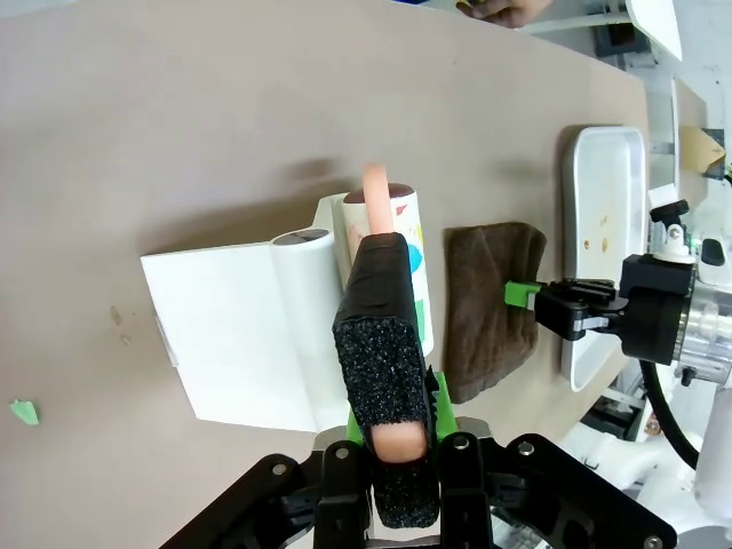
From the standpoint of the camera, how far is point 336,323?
9.1 cm

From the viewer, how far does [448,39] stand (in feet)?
0.953

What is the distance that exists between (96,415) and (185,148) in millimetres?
156

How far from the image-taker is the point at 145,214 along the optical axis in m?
0.189

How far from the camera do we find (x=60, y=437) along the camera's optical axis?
17.6 cm

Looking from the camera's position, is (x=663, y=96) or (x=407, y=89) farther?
(x=663, y=96)

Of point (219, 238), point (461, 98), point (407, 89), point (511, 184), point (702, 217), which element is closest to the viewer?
point (219, 238)

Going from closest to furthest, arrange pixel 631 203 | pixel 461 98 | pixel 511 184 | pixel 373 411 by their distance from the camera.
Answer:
pixel 373 411, pixel 461 98, pixel 511 184, pixel 631 203

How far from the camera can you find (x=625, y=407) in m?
2.360

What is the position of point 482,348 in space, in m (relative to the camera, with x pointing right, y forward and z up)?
(0.101, 0.377, -0.049)

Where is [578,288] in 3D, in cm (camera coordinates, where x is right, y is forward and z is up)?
(16.8, 31.3, 0.6)

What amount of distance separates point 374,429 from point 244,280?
4.19 inches

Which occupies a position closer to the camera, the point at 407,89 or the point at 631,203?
the point at 407,89

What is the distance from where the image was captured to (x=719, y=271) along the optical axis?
0.235 m

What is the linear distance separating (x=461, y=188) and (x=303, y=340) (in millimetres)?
223

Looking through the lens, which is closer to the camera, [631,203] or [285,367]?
[285,367]

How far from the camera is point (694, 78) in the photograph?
2.414m

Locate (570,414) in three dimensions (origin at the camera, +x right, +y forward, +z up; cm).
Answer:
(32.9, 62.4, -19.9)

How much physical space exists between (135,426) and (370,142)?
23.4 cm

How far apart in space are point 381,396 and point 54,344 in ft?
0.603

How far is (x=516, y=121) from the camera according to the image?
14.39 inches

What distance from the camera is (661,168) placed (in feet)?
8.575

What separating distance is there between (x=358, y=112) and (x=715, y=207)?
3.483 m
